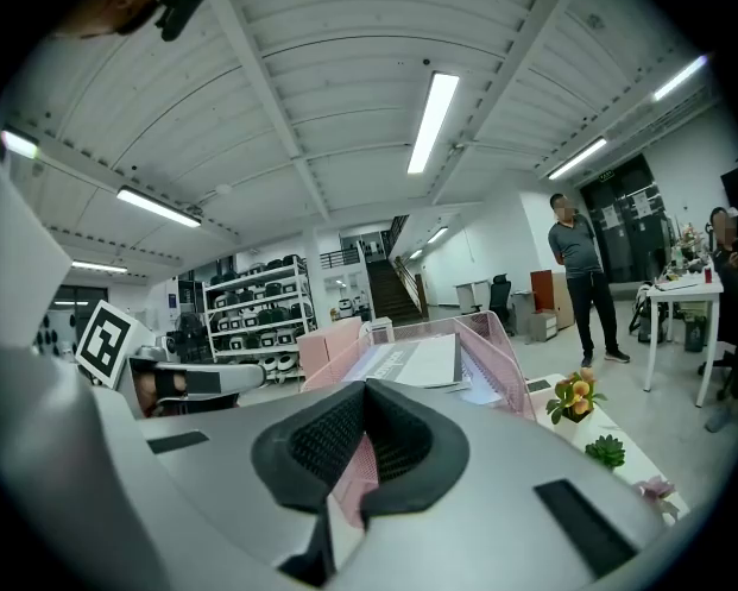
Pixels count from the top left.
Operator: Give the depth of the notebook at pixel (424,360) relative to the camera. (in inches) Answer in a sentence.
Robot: The notebook at pixel (424,360) lies at roughly 11.4 inches from the camera.
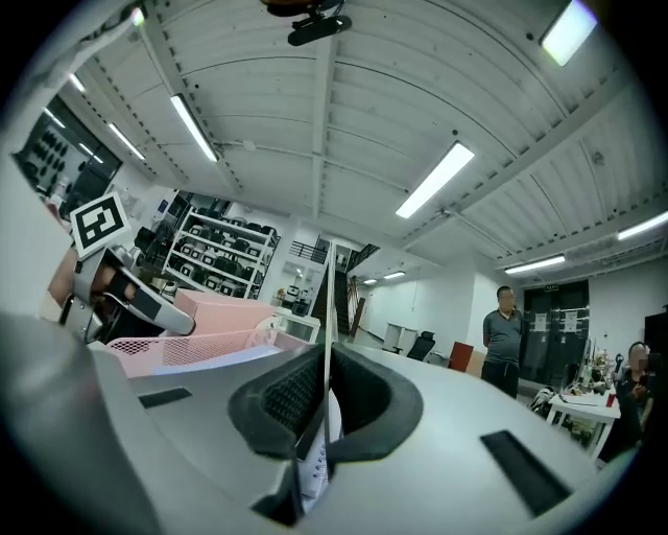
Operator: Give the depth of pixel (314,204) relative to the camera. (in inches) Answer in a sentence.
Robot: Pixel (314,204) lies at roughly 109.5 inches from the camera.
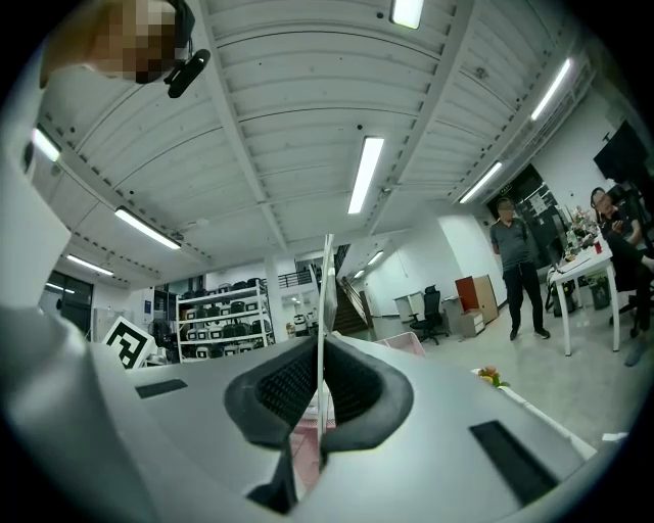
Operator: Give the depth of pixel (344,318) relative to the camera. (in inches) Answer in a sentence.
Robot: Pixel (344,318) lies at roughly 218.8 inches from the camera.
